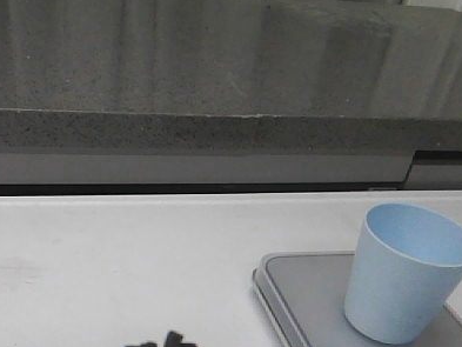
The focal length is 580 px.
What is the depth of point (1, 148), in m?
0.58
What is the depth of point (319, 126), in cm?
62.4
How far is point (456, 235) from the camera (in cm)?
41.2
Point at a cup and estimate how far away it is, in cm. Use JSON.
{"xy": [390, 309], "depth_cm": 40.4}
